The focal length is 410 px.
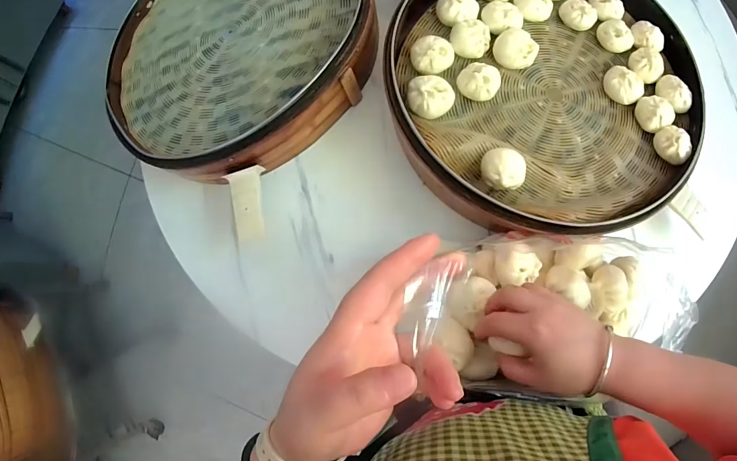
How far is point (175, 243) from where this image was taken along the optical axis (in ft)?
1.889

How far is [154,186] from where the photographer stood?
0.586 metres

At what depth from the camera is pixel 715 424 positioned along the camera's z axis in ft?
0.689

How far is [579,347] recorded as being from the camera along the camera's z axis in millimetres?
274

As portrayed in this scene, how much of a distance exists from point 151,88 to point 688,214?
0.777 meters

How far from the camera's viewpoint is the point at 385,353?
8.80 inches

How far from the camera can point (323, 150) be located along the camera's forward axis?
55.0 cm

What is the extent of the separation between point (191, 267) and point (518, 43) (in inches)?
21.01

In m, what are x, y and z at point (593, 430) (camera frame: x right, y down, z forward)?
(0.156, 0.142, 0.234)

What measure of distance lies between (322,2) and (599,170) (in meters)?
0.429

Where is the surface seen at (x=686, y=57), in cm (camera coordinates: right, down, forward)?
(40.6, -24.9, 39.2)

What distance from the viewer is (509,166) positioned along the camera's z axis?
1.339ft

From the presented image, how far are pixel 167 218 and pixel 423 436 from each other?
19.44 inches

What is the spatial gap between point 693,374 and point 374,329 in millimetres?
262

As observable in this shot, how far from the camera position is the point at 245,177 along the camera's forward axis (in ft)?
1.641

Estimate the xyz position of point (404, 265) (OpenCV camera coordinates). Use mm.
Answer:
(18, 18, 212)

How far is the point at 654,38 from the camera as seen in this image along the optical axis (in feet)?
1.347

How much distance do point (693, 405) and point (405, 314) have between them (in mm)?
248
